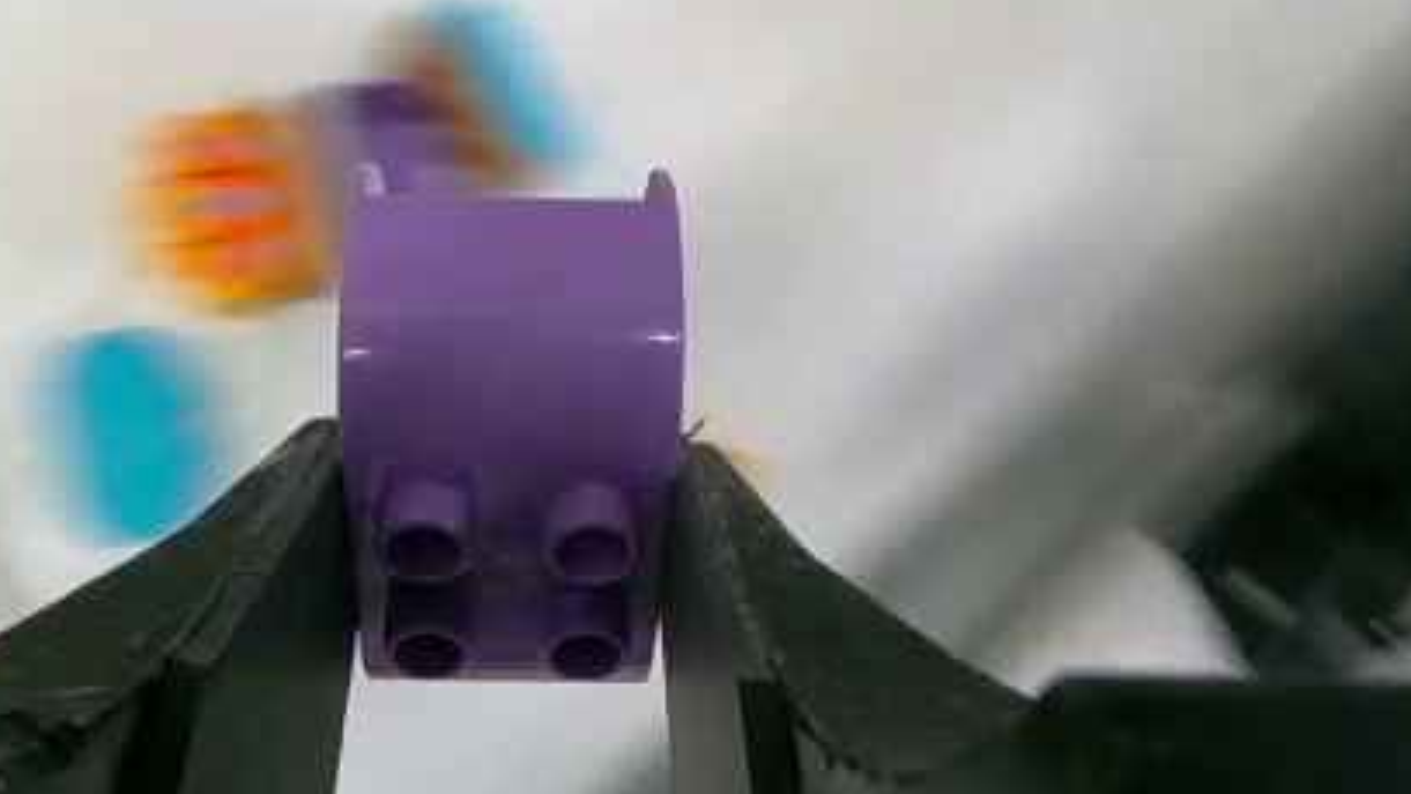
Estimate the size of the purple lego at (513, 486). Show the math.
Physical size: about 5.1 cm
Endpoints: (513, 199), (513, 674)
Apparent size = 674 - 199 = 475 px
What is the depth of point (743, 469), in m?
0.497
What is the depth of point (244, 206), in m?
0.424
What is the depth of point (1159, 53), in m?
0.608
